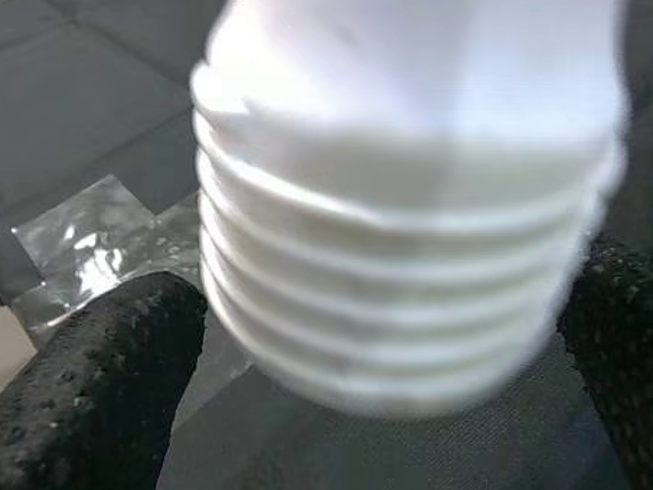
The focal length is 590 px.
Prompt: What distance is there between pixel 300,460 and pixel 646,379, in cm? Roughly is fine. Answer in JSON.
Response: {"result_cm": 14}

Prompt: Estimate how far from the lens pixel 554,299 is. In cm, please. Roughly is fine. Answer in JSON.
Response: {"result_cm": 8}

Prompt: Checking: how far is pixel 300,460 from my camera right now, in cm? Roughly is fine. Answer in JSON.
Response: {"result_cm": 20}

Prompt: Which is closer to the camera if you compare pixel 629,352 and pixel 82,81? Answer in JSON.
Response: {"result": "pixel 629,352"}

Prompt: Looking at this photo, is pixel 525,52 or pixel 575,324 farther from where the picture was taken? Answer in JSON.
Response: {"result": "pixel 575,324"}

Prompt: What distance separates pixel 646,379 from the camera, in cm? Roughly is fine. Answer in JSON.
Response: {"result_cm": 7}

